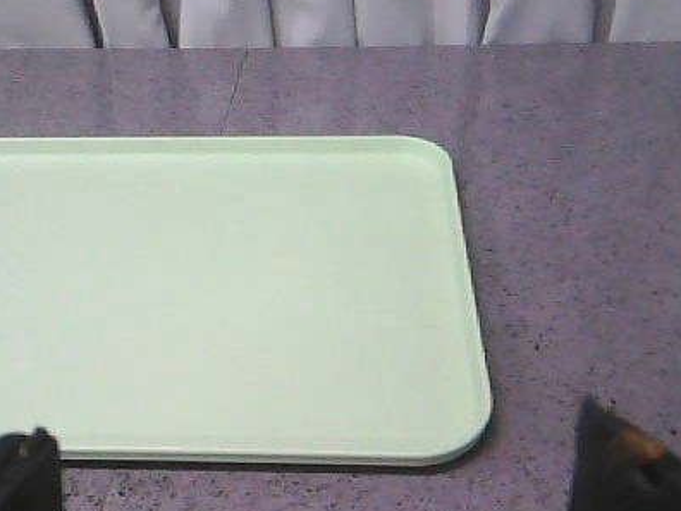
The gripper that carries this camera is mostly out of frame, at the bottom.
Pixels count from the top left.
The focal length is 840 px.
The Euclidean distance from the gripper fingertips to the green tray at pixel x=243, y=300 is 325 millimeters.
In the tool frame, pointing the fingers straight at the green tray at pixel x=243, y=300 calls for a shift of 31 millimeters left and 105 millimeters down.
